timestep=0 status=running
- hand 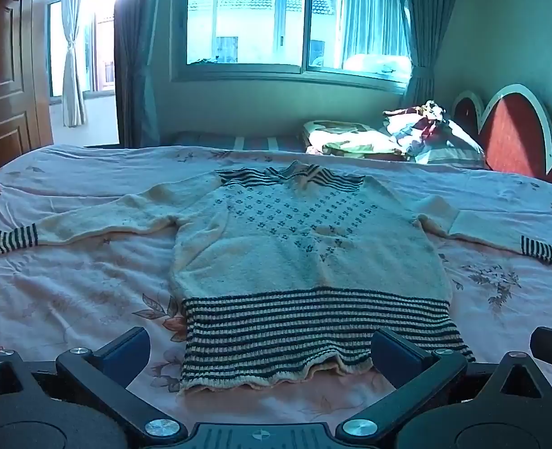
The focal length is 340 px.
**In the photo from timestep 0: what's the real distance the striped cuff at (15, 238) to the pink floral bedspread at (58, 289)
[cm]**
18.6cm

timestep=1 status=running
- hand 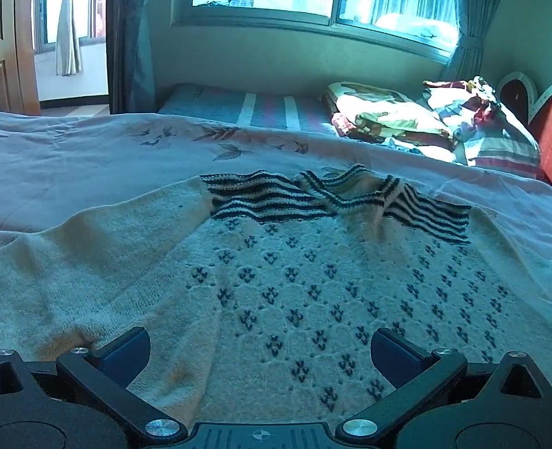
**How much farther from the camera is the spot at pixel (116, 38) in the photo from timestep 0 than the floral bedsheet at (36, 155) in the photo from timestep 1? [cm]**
142.9cm

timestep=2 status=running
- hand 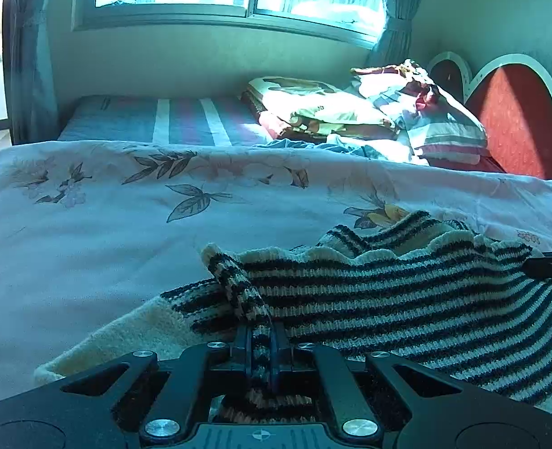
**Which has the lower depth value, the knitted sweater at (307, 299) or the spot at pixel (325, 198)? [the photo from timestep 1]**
the knitted sweater at (307, 299)

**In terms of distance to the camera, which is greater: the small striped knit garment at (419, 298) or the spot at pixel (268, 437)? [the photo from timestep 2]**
the small striped knit garment at (419, 298)

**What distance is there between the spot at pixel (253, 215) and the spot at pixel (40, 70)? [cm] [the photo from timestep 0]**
266.4cm

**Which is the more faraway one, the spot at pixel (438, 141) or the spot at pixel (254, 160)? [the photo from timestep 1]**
the spot at pixel (438, 141)

